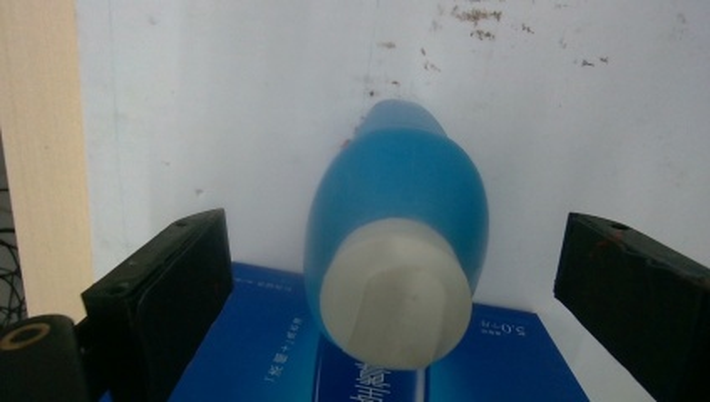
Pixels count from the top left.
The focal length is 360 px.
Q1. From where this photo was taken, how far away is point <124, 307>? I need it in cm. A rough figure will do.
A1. about 6 cm

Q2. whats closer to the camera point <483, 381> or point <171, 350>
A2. point <171, 350>

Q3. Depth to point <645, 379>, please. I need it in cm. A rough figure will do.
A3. about 7 cm

